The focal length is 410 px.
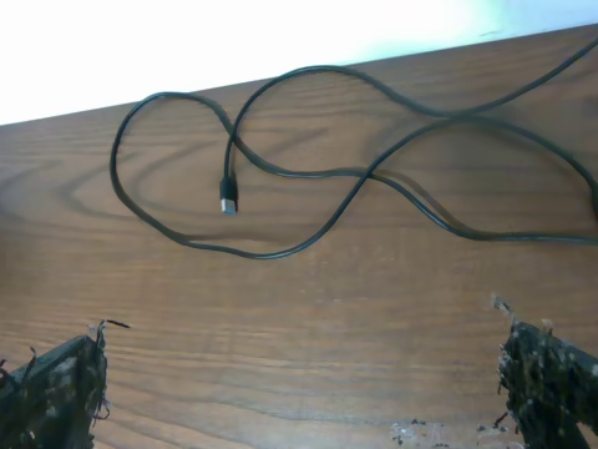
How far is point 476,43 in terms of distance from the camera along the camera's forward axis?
345 mm

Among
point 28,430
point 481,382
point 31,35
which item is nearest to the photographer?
point 28,430

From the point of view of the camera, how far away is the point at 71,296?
0.395 meters

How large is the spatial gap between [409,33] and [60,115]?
0.405 m

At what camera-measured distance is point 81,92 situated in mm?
432

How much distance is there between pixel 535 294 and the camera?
0.281m

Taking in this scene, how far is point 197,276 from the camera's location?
36.1cm

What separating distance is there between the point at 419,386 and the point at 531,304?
3.75 inches

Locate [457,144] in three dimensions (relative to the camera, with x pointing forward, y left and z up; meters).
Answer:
(0.327, -0.128, 0.065)

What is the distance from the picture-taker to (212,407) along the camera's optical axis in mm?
322

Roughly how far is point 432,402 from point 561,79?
0.265 meters

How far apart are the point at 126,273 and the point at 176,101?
0.613 ft

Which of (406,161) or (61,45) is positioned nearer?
(406,161)

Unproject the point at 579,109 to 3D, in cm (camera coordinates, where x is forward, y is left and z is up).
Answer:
(30.8, -21.3, 8.7)

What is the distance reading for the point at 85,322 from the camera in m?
0.381

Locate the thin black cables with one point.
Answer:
(228,193)

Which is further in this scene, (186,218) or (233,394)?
(186,218)

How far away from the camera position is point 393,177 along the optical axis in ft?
1.099
